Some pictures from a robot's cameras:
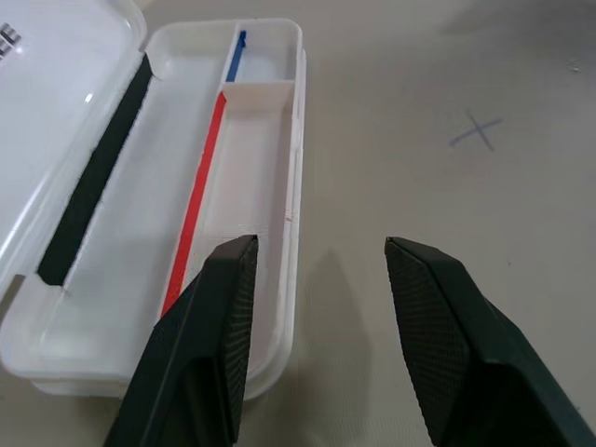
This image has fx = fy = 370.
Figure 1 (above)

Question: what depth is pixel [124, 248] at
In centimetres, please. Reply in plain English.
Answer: Roughly 14.0 cm.

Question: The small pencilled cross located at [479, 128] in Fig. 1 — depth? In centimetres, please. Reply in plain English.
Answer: Looks like 17.1 cm.

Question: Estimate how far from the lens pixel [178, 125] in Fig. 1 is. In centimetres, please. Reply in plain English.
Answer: Pixel [178, 125] in Fig. 1 sits about 17.9 cm away.

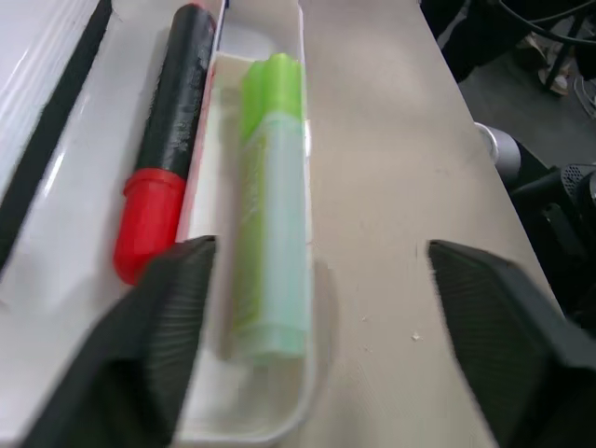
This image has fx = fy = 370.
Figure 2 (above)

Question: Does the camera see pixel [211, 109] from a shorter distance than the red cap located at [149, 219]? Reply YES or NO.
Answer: NO

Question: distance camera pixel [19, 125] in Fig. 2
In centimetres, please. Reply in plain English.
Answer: About 11.2 cm.

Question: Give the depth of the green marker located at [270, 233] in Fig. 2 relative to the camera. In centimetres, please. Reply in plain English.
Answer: Its depth is about 10.7 cm.

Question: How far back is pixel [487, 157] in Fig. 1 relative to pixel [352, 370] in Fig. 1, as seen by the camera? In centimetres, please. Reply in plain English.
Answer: By about 5.1 cm.

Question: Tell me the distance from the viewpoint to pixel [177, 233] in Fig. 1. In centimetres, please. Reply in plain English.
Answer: Close to 14.3 cm.

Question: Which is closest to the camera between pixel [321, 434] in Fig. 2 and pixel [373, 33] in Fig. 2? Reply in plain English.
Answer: I'd say pixel [321, 434] in Fig. 2.

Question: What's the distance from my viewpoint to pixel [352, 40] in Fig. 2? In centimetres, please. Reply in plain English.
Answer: Estimated at 20.8 cm.

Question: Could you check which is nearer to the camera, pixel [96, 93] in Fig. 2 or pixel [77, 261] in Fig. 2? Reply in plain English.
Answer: Pixel [77, 261] in Fig. 2 is closer.

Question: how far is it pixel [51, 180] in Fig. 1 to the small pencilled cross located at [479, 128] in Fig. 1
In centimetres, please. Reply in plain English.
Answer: The distance is about 17.8 cm.

